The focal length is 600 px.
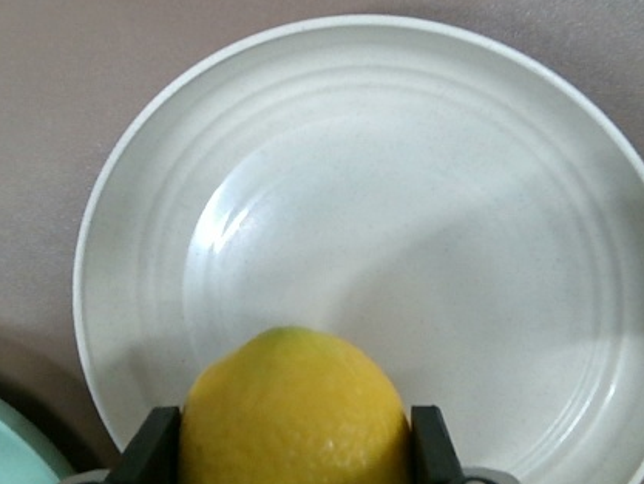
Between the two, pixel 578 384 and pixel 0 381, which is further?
pixel 0 381

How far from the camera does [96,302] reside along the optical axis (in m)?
0.21

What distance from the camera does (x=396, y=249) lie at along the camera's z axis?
200 millimetres

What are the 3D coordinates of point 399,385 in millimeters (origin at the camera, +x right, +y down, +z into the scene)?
(27, 50, 210)

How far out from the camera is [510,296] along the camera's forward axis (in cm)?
19.6

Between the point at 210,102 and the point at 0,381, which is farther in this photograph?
the point at 0,381

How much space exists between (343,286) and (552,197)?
0.07 metres

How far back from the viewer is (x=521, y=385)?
20.1 centimetres

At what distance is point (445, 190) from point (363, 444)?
9.2cm

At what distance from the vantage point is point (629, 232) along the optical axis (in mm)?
179

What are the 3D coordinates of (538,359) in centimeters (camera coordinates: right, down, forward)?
(7.2, 3.9, 19.8)

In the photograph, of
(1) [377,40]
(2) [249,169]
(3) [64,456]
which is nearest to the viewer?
(1) [377,40]

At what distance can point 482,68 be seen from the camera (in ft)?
0.57

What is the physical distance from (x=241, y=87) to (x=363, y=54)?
4.0cm

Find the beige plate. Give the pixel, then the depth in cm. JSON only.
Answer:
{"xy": [456, 224], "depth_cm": 19.4}

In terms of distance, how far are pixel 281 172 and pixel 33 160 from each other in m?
0.10

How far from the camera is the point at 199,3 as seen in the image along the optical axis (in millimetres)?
203

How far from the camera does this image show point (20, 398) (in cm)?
25.5

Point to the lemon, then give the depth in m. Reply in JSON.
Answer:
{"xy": [294, 449], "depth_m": 0.126}
